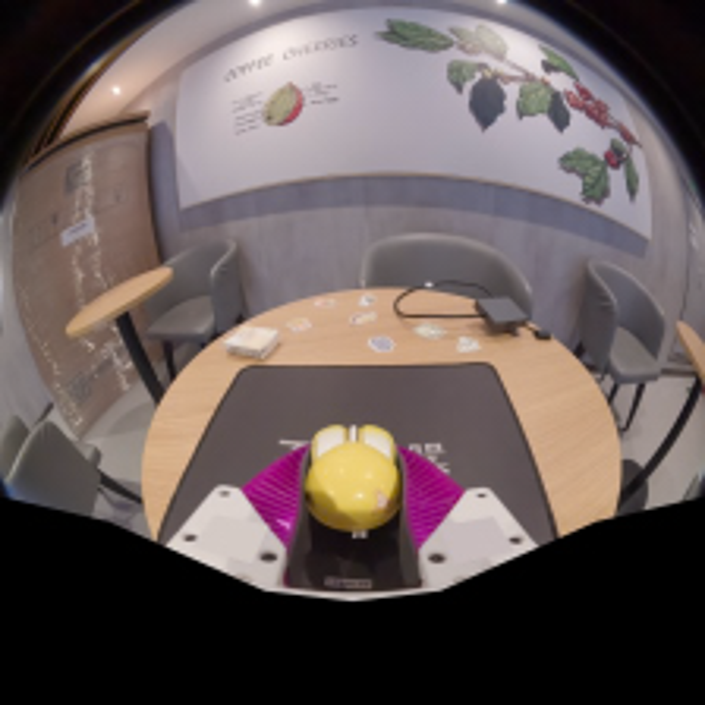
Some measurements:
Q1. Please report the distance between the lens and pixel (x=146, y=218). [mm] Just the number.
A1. 1294

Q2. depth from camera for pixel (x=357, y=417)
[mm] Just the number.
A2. 248

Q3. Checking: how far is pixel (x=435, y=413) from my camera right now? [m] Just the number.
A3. 0.244

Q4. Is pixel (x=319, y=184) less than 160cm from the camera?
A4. yes

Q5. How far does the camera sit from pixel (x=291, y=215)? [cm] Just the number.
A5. 129.9

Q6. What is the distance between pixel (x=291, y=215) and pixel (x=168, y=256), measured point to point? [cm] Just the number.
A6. 109.0

